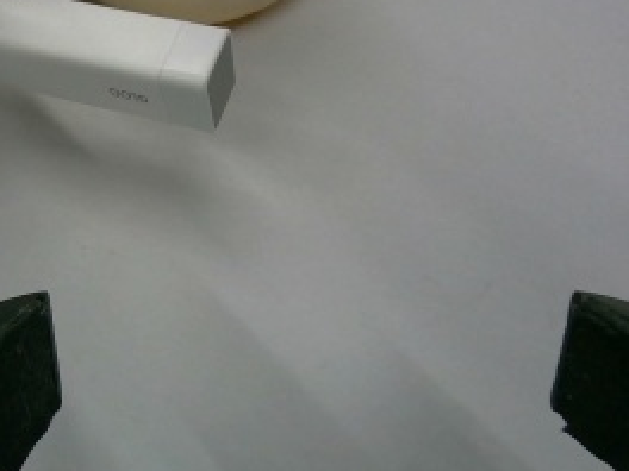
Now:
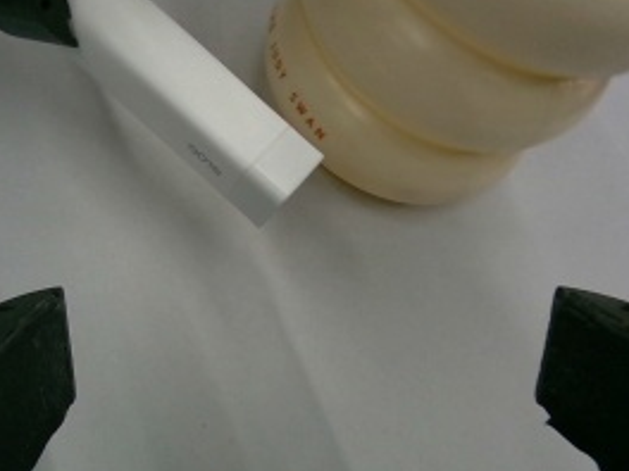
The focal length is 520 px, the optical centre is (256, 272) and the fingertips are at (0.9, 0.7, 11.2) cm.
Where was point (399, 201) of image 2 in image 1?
[256, 11]
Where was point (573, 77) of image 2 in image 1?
out of view
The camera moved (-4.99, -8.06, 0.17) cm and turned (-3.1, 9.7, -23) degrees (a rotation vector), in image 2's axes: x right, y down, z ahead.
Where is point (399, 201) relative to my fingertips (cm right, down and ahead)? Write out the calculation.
Match in image 1: (256, 11)
Lens distortion: small
Corrected for the turn = (256, 11) rotated by (3.1, -9.7, 23) degrees = (280, -20)
Parallax in y = -20 - 201 = -221 px
Pixels from centre = -20 - 272 = -292 px
Depth = (focal length * move down - pixels from centre * move ahead) / parallax = (520 * (-8.06) - (-292) * 0.17) / (-221) = (-4191.2 - (-49.64)) / (-221) = -4141.56 / (-221) = 18.7 cm
Right of the camera = (x - centre x) * depth / focal length = (399 - 256) * 18.7 / 520 = 5.1 cm
Down from the camera = (y - centre y) * depth / focal length = (201 - 272) * 18.7 / 520 = -2.6 cm
Offset = (right, down, depth) - fingertips = (5.1, -2.6, 18.7) - (0.9, 0.7, 11.2) = (4.2, -3.3, 7.5) cm
If I closed now, would that point be between the fingertips? no
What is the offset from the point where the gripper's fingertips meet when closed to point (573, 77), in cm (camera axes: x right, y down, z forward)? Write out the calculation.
Match in image 1: out of view, so can't triangulate
Depth by eye ~ 13.0 cm
Right of the camera = (x - centre x) * depth / focal length = (573 - 256) * 13.0 / 520 = 7.9 cm
Down from the camera = (y - centre y) * depth / focal length = (77 - 272) * 13.0 / 520 = -4.9 cm
Offset = (right, down, depth) - fingertips = (7.9, -4.9, 13.0) - (0.9, 0.7, 11.2) = (7.0, -5.6, 1.8) cm
If I closed now, would that point be between the fingertips? no
